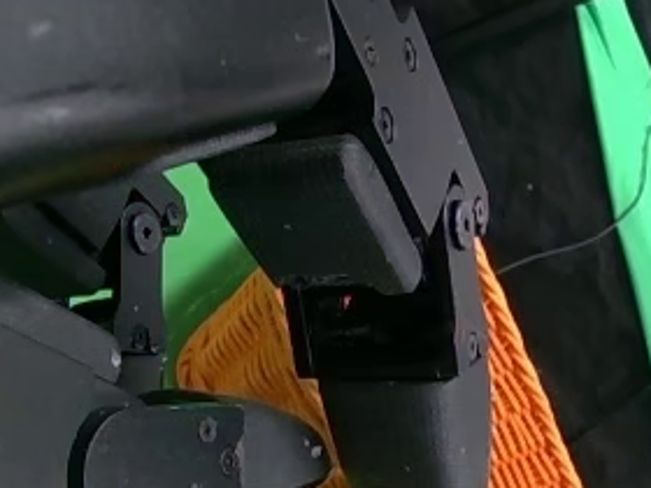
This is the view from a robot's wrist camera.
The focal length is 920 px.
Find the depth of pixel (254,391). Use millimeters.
About 345 millimeters.
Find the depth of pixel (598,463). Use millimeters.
About 1041 millimeters.
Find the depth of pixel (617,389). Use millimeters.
About 1006 millimeters.
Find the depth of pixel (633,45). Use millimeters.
About 1037 millimeters.
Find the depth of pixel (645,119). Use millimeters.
About 1022 millimeters.
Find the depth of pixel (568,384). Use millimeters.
About 1022 millimeters.
